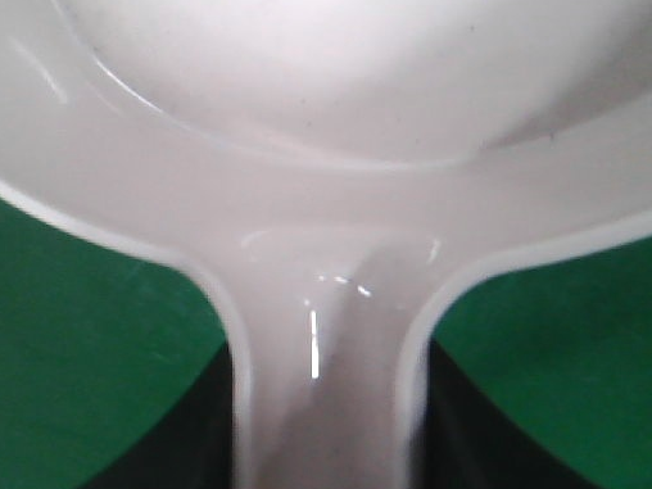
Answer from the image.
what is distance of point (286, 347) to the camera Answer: Maybe 11.0 centimeters.
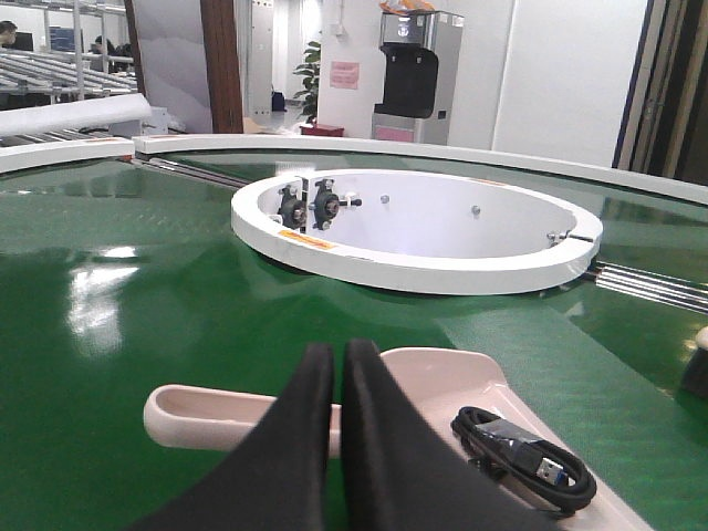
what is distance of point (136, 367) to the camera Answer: Maybe 44.4 centimeters.
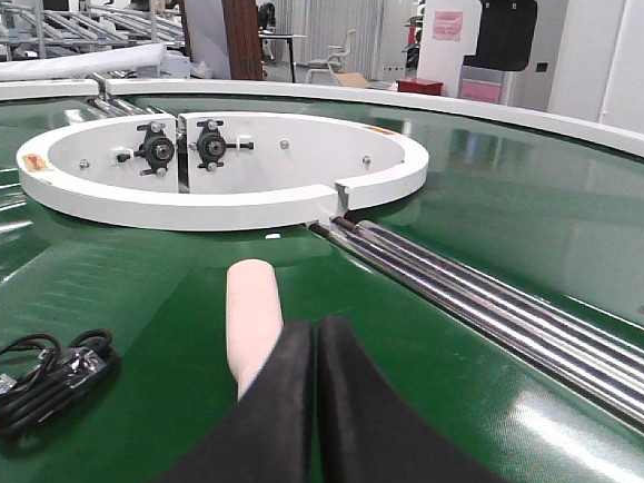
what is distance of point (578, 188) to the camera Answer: Maybe 90.2 centimeters.
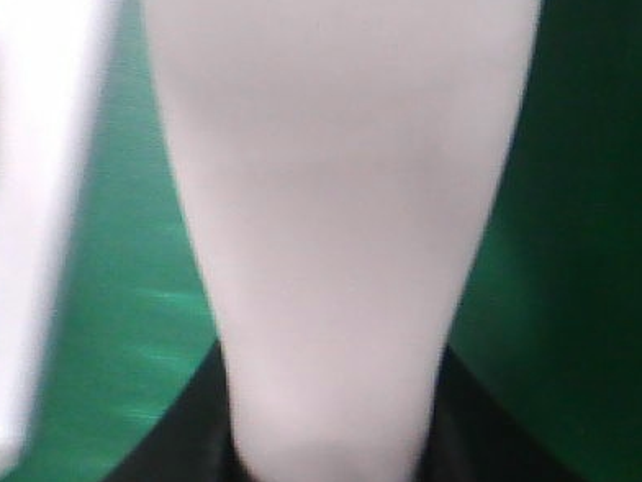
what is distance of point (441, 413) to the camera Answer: Maybe 9.8 centimeters.
